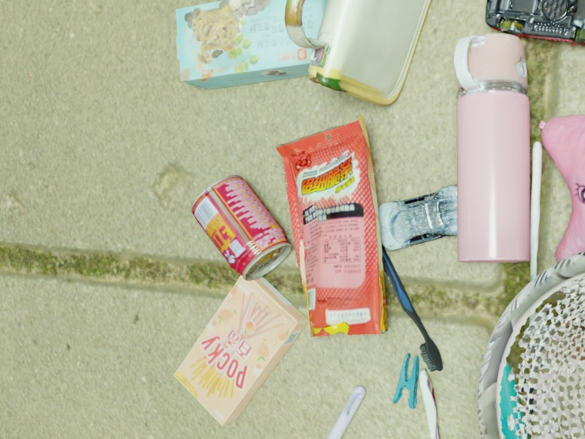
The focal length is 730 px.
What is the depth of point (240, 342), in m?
0.781
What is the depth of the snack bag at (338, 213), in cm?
71.9
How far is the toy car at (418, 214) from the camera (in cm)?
70.2
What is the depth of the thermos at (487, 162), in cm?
64.1
